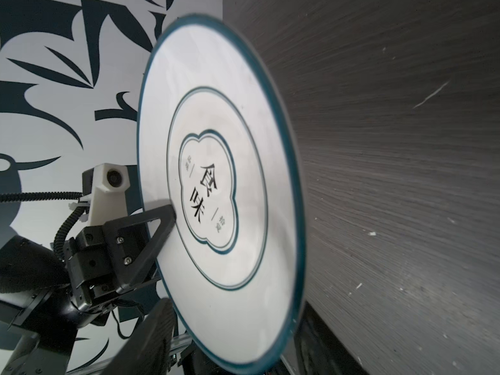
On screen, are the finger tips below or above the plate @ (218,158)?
below
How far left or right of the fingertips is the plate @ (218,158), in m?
left by 0.008 m
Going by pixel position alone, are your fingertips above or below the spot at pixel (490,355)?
above
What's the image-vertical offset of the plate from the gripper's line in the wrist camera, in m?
up by 0.042 m
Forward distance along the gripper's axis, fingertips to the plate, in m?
approximately 0.064 m
